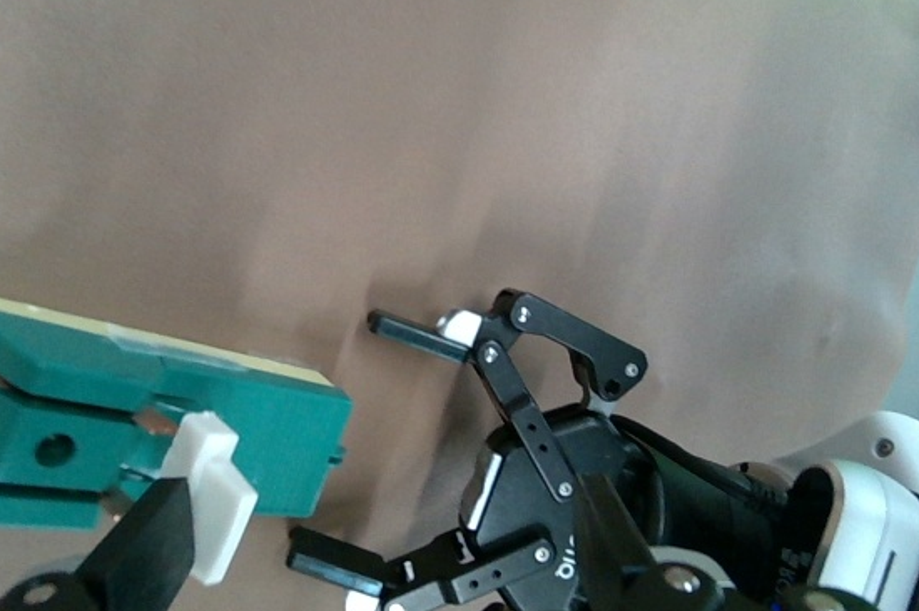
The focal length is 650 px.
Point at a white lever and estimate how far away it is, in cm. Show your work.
Location: (214, 491)
Edges: (185, 414), (232, 560)
Span in the image = sqrt((232 - 185)^2 + (560 - 414)^2) = 153 px
Physical span: about 3.5 cm
Distance = focal length * physical span / span in the image = 650 * 3.5 / 153 = 14.9 cm
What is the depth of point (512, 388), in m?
0.239
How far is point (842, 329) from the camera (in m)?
0.499
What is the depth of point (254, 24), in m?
0.208
